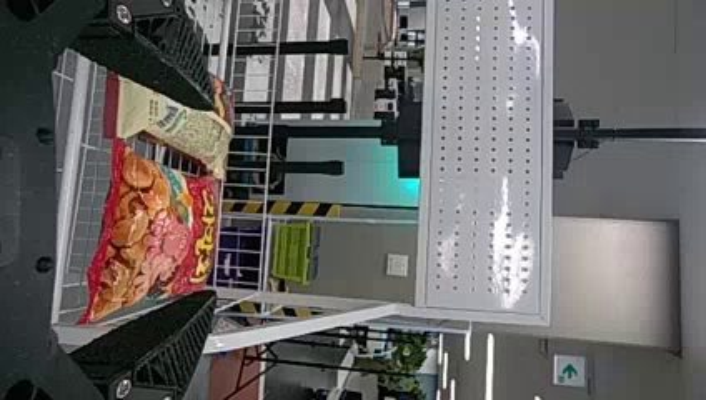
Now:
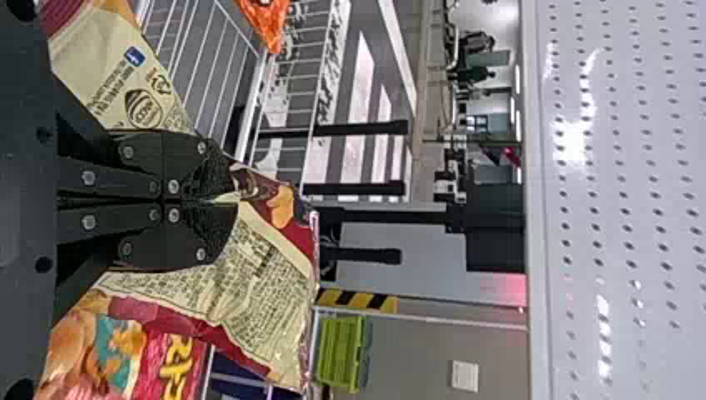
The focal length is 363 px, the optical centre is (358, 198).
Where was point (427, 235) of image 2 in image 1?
[364, 148]
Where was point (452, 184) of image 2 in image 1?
[391, 102]
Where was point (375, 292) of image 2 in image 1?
[321, 202]
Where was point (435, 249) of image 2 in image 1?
[372, 160]
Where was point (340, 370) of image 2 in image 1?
[293, 267]
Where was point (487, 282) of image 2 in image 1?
[415, 187]
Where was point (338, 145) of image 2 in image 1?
[279, 63]
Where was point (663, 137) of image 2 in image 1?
[503, 71]
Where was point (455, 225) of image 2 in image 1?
[389, 138]
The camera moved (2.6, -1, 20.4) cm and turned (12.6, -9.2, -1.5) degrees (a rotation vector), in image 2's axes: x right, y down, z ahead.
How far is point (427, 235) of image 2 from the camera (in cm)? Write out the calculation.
Match in image 1: (364, 148)
Lens distortion: small
With the camera's turn undone = (364, 148) rotated by (-12.6, 9.2, 1.5) degrees = (423, 229)
Parallax in y = 229 - 235 = -6 px, too small to triangulate
Depth ≈ 214.6 cm
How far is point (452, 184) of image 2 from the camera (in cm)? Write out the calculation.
Match in image 1: (391, 102)
Lens distortion: small
With the camera's turn undone = (391, 102) rotated by (-12.6, 9.2, 1.5) degrees = (451, 184)
Parallax in x = 451 - 452 = -1 px, too small to triangulate
Depth ≈ 961.5 cm
